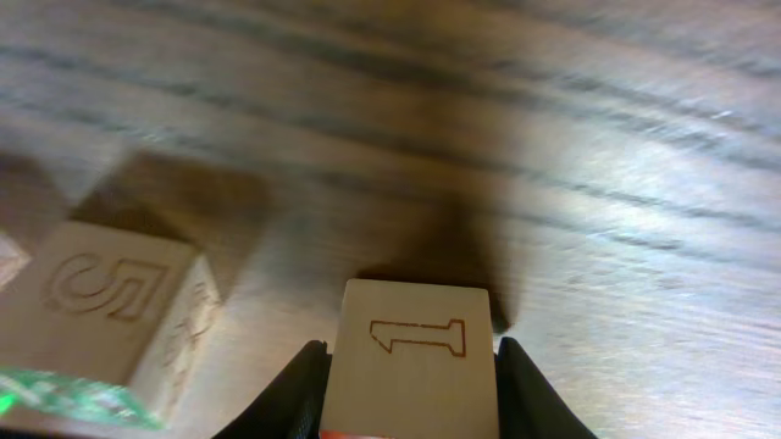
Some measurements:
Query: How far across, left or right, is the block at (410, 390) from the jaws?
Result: Right 5 mm
